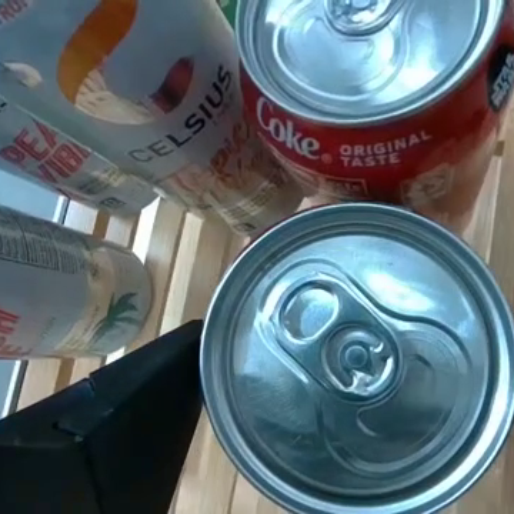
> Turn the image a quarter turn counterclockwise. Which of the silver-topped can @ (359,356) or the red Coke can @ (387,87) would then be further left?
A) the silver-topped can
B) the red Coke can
B
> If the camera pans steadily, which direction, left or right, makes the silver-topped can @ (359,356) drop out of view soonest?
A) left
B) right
A
